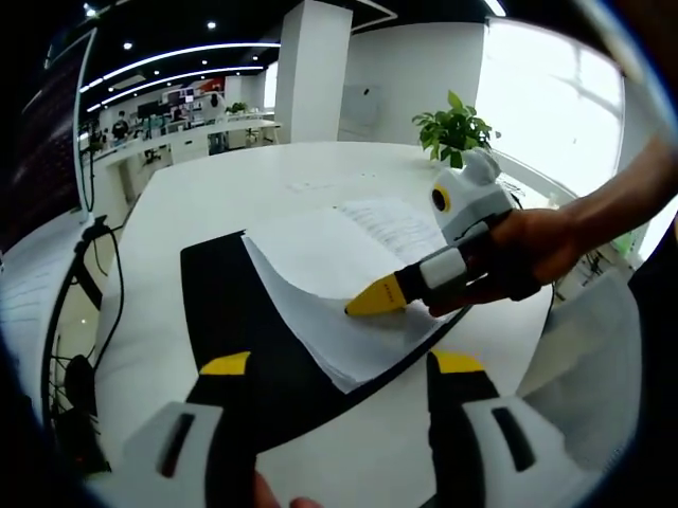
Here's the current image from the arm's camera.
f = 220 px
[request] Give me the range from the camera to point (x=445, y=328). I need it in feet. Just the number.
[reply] 0.8
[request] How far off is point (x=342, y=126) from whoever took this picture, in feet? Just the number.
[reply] 11.0
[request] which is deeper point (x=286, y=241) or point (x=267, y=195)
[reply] point (x=267, y=195)
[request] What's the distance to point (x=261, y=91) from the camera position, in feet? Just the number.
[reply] 17.6
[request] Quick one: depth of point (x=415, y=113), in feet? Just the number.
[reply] 7.7
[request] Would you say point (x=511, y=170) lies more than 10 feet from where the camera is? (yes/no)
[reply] No
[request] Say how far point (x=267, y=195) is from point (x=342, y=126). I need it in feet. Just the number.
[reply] 11.6
